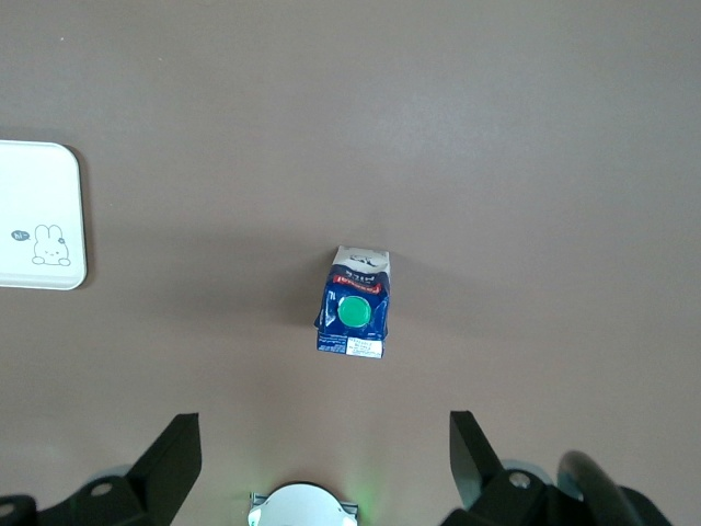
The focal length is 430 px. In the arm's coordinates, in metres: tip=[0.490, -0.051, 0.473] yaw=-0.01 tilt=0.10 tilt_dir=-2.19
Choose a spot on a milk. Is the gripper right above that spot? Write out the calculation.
Milk: pixel (353, 311)
Where the gripper would land: (360, 241)
Offset right in the picture ≈ -0.003 m
Offset up in the picture ≈ -0.045 m
Picture right, in the arm's axes = (cos(yaw), sin(yaw)) = (cos(-0.01), sin(-0.01)) = (1.000, -0.010)
Picture up, in the arm's axes = (-sin(yaw), cos(yaw)) = (0.010, 1.000)
Move = offset right × picture right + offset up × picture up = -0.003 × (1.000, -0.010) + (-0.045) × (0.010, 1.000) = (-0.003, -0.045) m
Target = tip + move = (0.490, -0.051) + (-0.003, -0.045) = (0.487, -0.096) m
Length of the move = √((-0.003)² + (-0.045)²) = 0.045 m
Lined up (within 0.02 m)? 0.045 ≥ 0.02, so no
